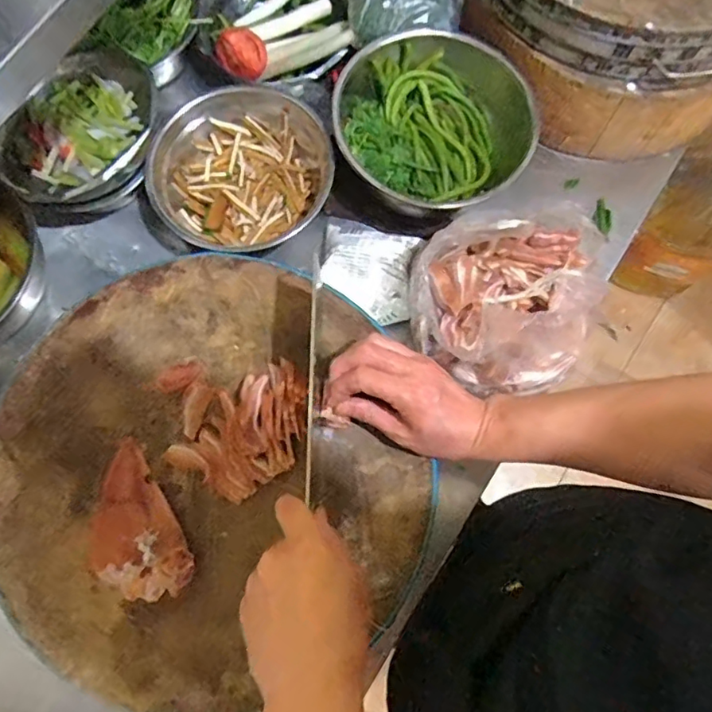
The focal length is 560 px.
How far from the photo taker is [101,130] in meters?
0.69

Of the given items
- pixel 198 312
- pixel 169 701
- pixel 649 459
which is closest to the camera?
pixel 649 459

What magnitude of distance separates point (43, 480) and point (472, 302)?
18.10 inches

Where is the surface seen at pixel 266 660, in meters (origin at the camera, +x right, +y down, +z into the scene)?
(-0.056, 0.189, 0.343)

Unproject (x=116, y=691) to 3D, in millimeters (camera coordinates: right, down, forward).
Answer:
(-201, 282, 462)

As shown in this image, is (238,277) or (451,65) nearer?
(238,277)

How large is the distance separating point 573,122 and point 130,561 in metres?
0.70

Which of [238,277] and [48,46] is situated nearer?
[238,277]

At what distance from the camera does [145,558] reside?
1.554ft

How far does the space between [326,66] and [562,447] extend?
0.60 m

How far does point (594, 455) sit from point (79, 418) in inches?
17.80

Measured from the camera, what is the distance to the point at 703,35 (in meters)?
0.59

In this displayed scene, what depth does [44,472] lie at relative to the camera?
1.675 feet

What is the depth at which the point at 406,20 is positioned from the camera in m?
0.70

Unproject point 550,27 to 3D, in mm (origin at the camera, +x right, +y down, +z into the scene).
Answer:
(212, -359, 626)

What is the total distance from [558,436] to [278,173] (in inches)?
19.86

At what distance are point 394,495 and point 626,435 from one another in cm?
19.8

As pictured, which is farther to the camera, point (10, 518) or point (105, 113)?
point (105, 113)

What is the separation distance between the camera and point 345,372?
479mm

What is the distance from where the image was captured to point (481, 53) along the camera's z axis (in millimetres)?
709

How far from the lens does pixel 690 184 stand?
1.31m

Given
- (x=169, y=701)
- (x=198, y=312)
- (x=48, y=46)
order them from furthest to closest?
(x=48, y=46) → (x=198, y=312) → (x=169, y=701)

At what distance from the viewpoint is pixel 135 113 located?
71.6 centimetres
